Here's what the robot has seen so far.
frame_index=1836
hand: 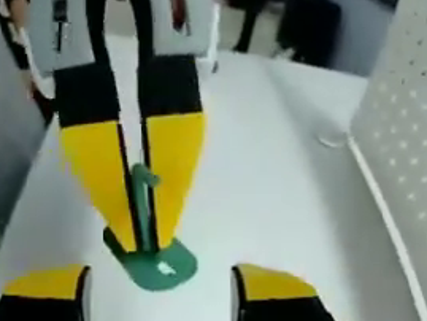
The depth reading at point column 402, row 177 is 33.7 centimeters.
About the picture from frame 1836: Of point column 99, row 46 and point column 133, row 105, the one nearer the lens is point column 99, row 46.
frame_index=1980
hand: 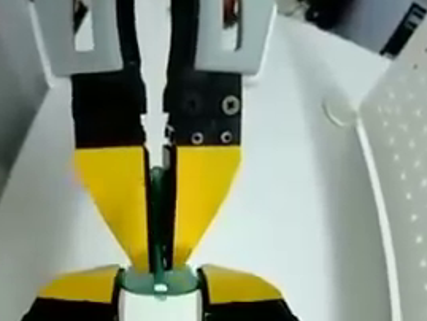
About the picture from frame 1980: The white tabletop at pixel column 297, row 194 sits 34.0 centimeters from the camera.
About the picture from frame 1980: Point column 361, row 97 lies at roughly 49.2 centimeters from the camera.
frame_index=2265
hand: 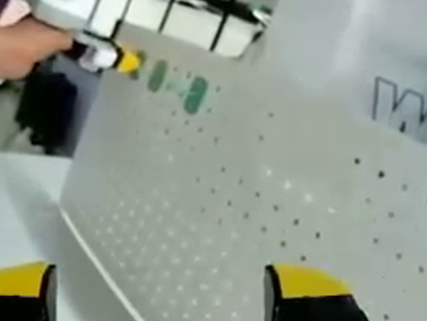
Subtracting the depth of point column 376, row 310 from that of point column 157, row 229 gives 16.8 centimeters.
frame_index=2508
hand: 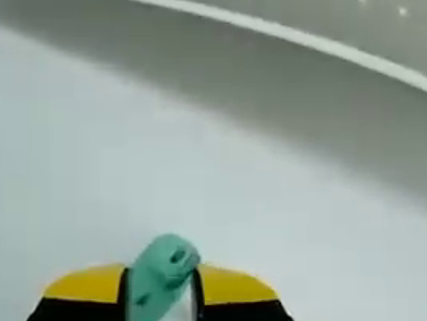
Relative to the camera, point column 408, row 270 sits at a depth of 13.5 centimeters.
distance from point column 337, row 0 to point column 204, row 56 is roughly 9.9 centimeters
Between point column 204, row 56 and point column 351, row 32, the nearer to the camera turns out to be point column 351, row 32.
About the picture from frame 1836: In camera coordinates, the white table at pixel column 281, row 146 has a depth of 41.5 centimeters.
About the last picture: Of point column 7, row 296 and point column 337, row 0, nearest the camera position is point column 7, row 296.
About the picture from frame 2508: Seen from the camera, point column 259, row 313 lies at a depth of 8.2 centimeters.
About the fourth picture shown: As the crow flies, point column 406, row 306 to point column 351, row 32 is 16.2 centimeters.
